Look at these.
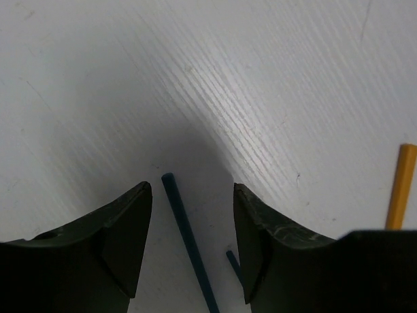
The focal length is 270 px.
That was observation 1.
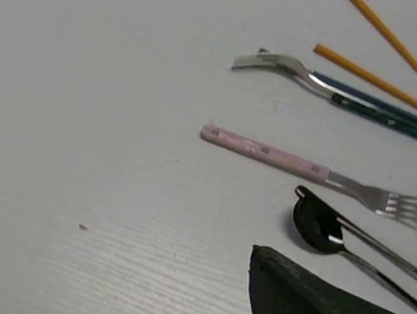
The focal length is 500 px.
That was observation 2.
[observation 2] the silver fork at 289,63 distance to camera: 50.3 cm
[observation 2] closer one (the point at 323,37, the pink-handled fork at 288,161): the pink-handled fork at 288,161
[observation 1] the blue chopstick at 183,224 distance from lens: 16.2 cm
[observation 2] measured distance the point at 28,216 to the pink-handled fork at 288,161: 22.8 cm
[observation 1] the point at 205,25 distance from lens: 15.1 cm
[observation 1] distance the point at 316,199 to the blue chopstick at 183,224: 8.3 cm
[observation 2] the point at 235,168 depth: 44.8 cm
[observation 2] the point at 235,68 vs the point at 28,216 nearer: the point at 28,216
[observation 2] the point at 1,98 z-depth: 43.1 cm
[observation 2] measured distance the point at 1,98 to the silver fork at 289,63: 27.2 cm
